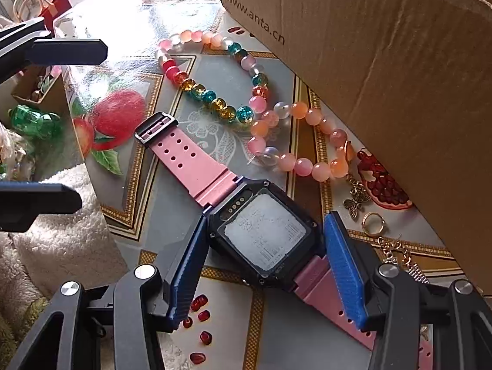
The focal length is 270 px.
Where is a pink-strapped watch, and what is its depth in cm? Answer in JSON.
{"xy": [257, 225], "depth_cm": 11.9}
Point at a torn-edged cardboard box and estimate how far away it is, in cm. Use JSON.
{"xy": [416, 48], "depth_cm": 8.5}
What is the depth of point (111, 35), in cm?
22.2
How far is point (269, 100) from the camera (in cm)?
17.6
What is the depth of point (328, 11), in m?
0.111
